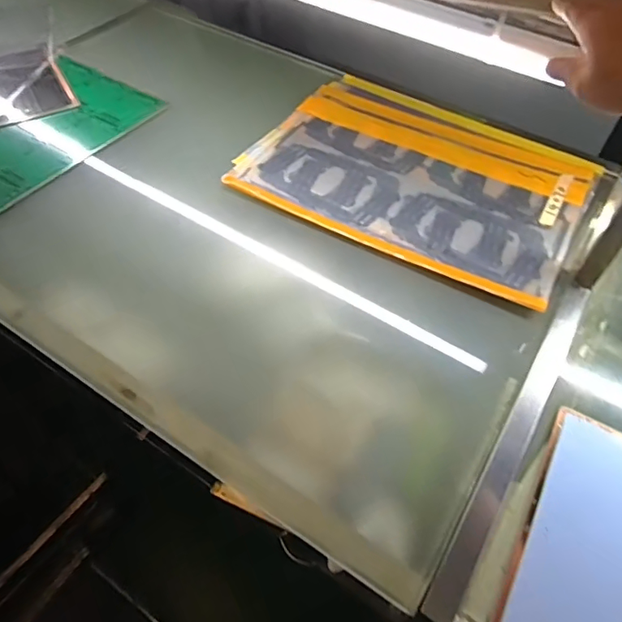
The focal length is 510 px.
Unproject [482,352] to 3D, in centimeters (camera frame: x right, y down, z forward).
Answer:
(32.2, 7.7, 95.5)

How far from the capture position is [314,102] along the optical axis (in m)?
0.936

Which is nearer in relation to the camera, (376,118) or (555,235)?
(555,235)

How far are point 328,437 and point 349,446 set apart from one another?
0.027 meters

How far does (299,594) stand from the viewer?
3.184 feet

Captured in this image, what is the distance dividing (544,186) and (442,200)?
18.7 centimetres

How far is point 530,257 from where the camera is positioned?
740mm

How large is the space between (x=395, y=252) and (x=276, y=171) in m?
0.253

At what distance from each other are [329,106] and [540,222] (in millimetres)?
424

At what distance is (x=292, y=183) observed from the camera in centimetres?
81.4

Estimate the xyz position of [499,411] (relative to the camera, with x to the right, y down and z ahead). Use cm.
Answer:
(22.4, 11.9, 60.4)

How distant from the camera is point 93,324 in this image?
0.700m

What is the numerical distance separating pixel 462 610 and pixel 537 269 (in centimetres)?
46.1

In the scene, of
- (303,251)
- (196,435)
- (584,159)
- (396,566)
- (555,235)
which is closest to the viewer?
(396,566)

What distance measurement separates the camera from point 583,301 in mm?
704

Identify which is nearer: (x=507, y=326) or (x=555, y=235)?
(x=555, y=235)

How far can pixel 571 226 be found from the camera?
0.780 meters

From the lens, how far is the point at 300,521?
51.8cm

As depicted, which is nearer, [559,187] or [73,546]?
[559,187]

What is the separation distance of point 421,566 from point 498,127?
77.3cm

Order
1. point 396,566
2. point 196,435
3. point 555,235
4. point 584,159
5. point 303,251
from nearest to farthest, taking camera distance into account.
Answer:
1. point 396,566
2. point 196,435
3. point 555,235
4. point 584,159
5. point 303,251

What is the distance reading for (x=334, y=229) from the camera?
747 mm

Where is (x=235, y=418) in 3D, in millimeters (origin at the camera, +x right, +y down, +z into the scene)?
(-89, 128, 607)
